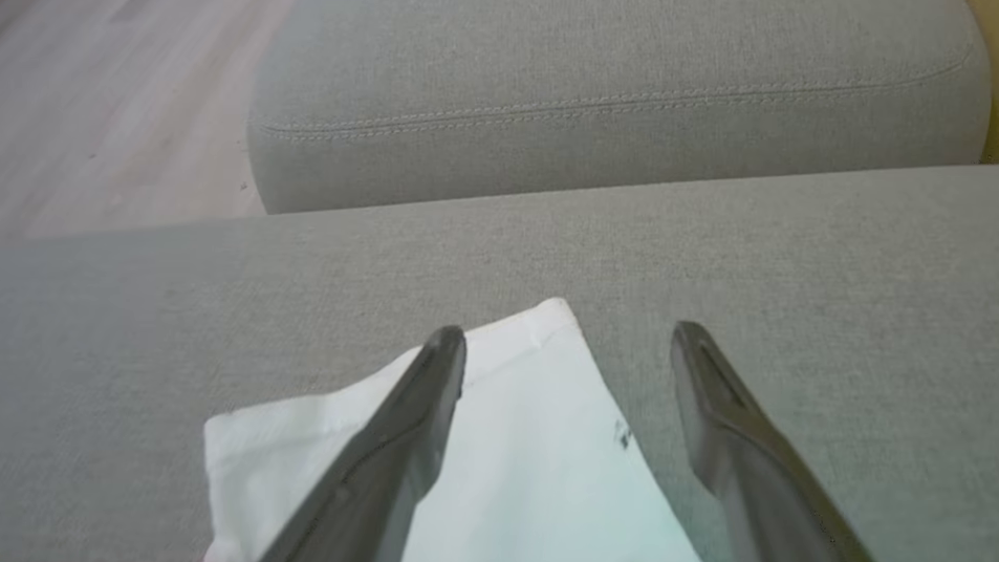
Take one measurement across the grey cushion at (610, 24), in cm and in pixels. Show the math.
Actual size: about 50.9 cm
Edges: (271, 49), (963, 0)
Size in the image = sqrt((963 - 271)^2 + (49 - 0)^2) = 694 px
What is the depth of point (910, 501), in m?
0.149
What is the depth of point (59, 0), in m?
1.425
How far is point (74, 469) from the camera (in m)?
0.187
